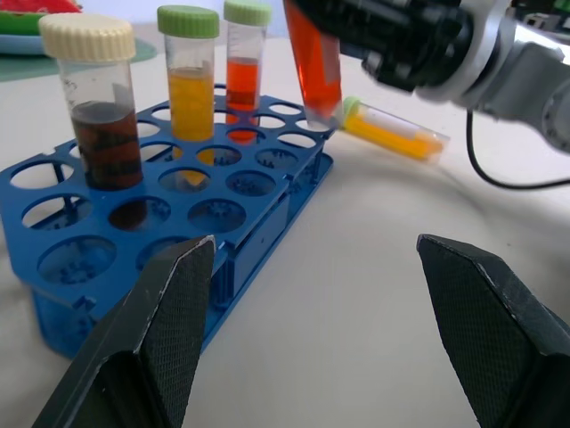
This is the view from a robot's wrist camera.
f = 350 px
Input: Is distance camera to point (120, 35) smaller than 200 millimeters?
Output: Yep
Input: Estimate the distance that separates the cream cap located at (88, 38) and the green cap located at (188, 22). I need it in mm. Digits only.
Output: 70
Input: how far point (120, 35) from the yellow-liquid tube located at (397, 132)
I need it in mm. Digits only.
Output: 284
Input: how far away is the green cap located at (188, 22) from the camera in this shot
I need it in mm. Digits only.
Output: 188
